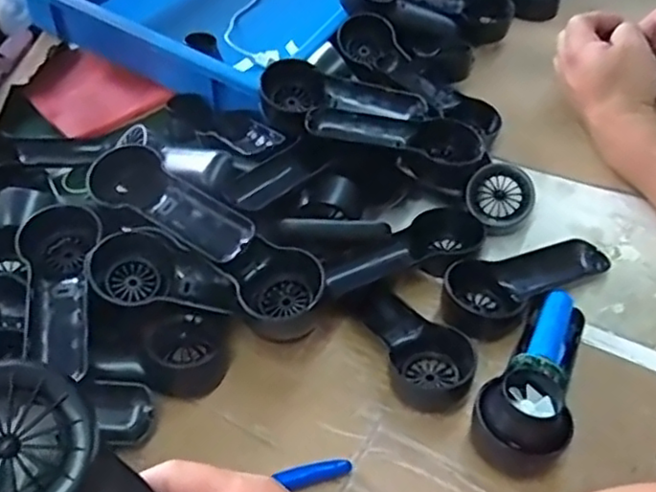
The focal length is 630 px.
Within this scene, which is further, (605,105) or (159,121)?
(159,121)

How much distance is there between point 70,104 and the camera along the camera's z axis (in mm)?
720

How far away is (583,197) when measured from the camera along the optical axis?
0.60 meters

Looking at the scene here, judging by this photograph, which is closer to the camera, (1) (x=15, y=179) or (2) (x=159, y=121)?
(1) (x=15, y=179)

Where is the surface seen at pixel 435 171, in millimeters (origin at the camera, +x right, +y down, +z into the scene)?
(97, -67, 571)

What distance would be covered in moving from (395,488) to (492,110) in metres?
0.39

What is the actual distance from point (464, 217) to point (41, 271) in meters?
0.34

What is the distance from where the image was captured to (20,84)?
0.72m

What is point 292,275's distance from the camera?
467mm

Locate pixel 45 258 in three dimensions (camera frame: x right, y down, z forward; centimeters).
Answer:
(-22.2, 1.0, 49.0)

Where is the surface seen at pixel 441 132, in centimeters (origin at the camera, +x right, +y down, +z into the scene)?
(10.0, -10.1, 56.4)

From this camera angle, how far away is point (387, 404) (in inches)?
18.03

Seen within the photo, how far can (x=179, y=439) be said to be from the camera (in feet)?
1.44

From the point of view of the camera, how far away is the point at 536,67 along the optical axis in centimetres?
77.0

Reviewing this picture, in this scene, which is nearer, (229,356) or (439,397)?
(439,397)

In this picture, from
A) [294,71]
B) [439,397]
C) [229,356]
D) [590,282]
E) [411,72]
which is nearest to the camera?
[439,397]

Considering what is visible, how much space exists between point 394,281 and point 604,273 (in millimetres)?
175

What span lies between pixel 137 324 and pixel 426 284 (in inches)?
9.27

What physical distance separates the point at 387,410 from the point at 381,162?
0.23 meters

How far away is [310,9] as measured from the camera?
85.1cm

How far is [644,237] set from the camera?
1.853 ft

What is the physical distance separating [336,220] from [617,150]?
280mm

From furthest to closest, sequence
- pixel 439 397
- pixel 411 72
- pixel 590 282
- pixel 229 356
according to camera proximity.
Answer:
pixel 411 72, pixel 590 282, pixel 229 356, pixel 439 397
